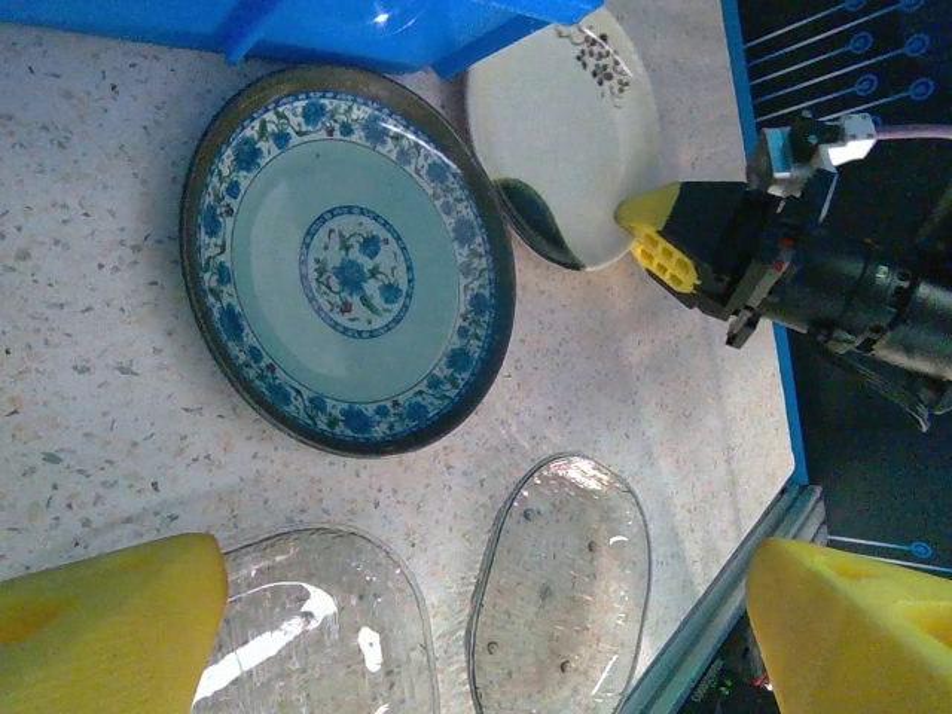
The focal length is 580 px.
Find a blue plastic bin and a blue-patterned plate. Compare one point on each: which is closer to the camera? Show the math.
Blue plastic bin: at (384, 36), depth ~ 20.9 cm
Blue-patterned plate: at (348, 253), depth ~ 23.3 cm
Compare the depths: 20.9 < 23.3
Answer: blue plastic bin
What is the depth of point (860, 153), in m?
0.333
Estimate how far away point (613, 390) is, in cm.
36.7
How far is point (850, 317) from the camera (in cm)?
29.8
